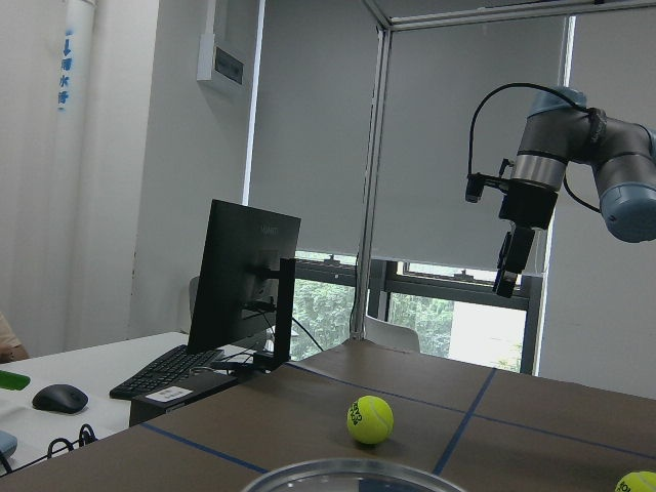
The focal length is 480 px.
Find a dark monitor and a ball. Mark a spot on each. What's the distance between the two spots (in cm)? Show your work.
Dark monitor: pixel (244, 296), depth ≈ 111.0 cm
Ball: pixel (370, 419), depth ≈ 67.5 cm
Offset across the image ≈ 28.6 cm
Depth offset = 111.0 − 67.5 = 43.5 cm
Straight-line distance = √(offset across the image² + depth offset²) = √(28.6² + 43.5²) = 52.1 cm
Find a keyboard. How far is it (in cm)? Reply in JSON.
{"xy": [171, 366], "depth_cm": 123.2}
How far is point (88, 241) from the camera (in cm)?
226.5
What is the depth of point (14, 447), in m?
0.735
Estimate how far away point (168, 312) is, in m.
2.397
